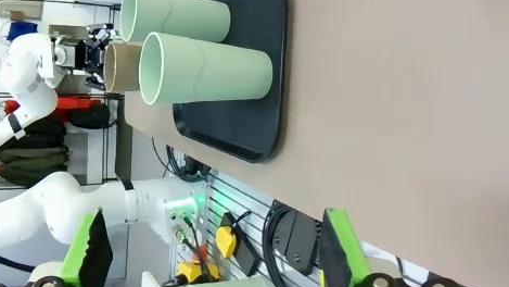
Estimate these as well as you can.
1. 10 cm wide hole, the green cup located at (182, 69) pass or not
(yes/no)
yes
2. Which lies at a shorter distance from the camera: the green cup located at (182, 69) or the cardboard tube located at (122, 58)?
the green cup
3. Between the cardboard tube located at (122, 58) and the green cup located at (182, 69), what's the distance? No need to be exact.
about 21 cm
